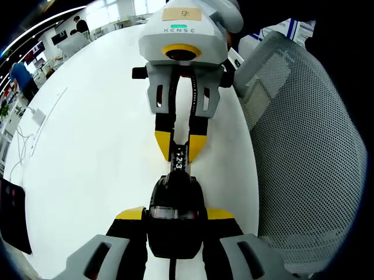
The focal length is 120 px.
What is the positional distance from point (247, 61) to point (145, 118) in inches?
11.66

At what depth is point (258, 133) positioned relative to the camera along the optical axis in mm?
227

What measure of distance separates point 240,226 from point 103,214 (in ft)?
0.67

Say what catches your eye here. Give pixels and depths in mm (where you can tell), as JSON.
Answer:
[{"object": "blade", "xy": [179, 159], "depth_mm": 176}, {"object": "grey mesh chair", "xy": [305, 146]}]

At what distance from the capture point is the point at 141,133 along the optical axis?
20.1 cm

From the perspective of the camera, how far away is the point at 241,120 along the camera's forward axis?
23.3cm

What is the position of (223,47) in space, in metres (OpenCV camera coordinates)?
(0.027, -0.068, 0.070)

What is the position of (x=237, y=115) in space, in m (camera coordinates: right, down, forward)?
(0.102, -0.050, 0.238)

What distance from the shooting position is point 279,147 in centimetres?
17.5

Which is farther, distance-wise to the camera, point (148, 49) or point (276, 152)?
point (276, 152)

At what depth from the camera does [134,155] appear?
0.18 m

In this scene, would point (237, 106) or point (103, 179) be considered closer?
point (103, 179)

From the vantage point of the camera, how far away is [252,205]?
15.6cm

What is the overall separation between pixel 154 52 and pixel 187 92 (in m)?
0.18

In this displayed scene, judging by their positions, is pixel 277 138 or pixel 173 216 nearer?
pixel 173 216

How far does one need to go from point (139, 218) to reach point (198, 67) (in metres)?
0.15

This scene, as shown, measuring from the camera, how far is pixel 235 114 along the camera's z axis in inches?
9.44

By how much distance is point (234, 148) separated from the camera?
7.91 inches
